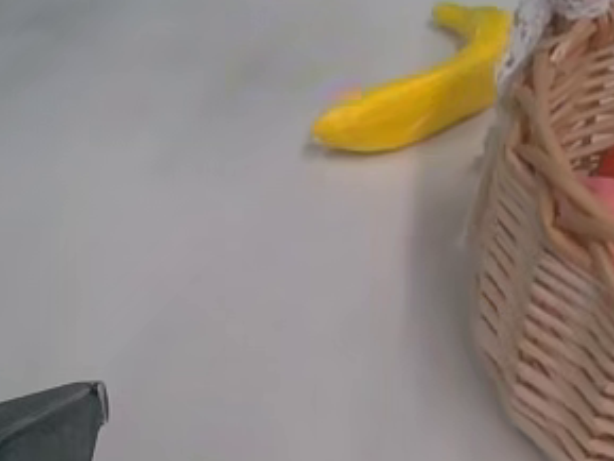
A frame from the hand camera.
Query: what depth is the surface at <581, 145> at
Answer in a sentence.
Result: In this image, the depth of the surface at <581, 145> is roughly 12.9 inches.
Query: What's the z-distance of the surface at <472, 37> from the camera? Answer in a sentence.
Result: The z-distance from the camera to the surface at <472, 37> is 17.1 inches.
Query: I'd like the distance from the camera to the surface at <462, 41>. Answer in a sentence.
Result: The z-distance from the camera to the surface at <462, 41> is 18.8 inches.
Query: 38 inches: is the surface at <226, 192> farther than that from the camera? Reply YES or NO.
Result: NO
